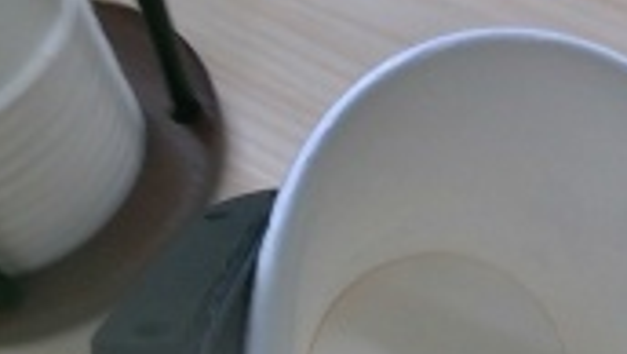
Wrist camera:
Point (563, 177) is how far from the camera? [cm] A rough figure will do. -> 10 centimetres
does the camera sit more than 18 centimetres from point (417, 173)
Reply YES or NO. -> NO
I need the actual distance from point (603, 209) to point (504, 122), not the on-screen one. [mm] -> 18 millimetres
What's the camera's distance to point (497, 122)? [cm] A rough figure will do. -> 10 centimetres
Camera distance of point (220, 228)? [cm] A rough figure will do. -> 9 centimetres
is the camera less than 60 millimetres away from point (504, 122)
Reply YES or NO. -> NO
